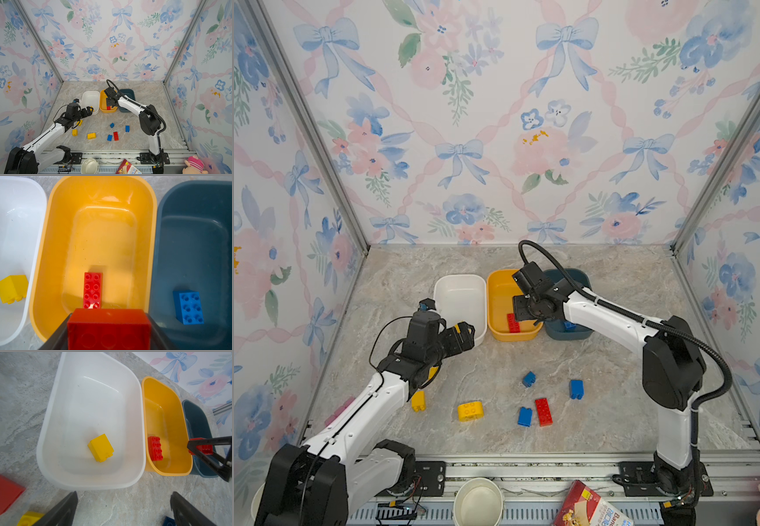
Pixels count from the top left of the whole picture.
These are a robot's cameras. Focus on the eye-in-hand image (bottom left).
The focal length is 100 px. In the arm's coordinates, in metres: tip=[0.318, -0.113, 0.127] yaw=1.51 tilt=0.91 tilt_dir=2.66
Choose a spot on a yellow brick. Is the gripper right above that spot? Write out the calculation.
Yellow brick: at (101, 448)
Going straight down, the gripper lands at: (105, 491)
Offset right in the picture ≈ -0.002 m
Offset up in the picture ≈ 0.065 m
Picture right, in the arm's axes = (cos(yaw), sin(yaw)) = (cos(1.51), sin(1.51)) = (0.061, 0.998)
Picture up, in the arm's axes = (-sin(yaw), cos(yaw)) = (-0.998, 0.061)
Move = offset right × picture right + offset up × picture up = -0.002 × (0.061, 0.998) + 0.065 × (-0.998, 0.061) = (-0.065, 0.002) m
New position = tip + move = (0.318, -0.113) + (-0.065, 0.002) = (0.253, -0.111) m
Length of the move = √((-0.065)² + 0.002²) = 0.065 m
Lined up (within 0.02 m)? 0.065 ≥ 0.02, so no
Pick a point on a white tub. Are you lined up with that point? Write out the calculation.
White tub: at (44, 445)
Going straight down, the gripper lands at: (105, 491)
Offset right in the picture ≈ -0.080 m
Offset up in the picture ≈ 0.052 m
Picture right, in the arm's axes = (cos(yaw), sin(yaw)) = (cos(1.51), sin(1.51)) = (0.061, 0.998)
Picture up, in the arm's axes = (-sin(yaw), cos(yaw)) = (-0.998, 0.061)
Move = offset right × picture right + offset up × picture up = -0.080 × (0.061, 0.998) + 0.052 × (-0.998, 0.061) = (-0.057, -0.077) m
New position = tip + move = (0.318, -0.113) + (-0.057, -0.077) = (0.261, -0.190) m
Length of the move = √((-0.057)² + (-0.077)²) = 0.096 m
Lined up (within 0.02 m)? 0.096 ≥ 0.02, so no
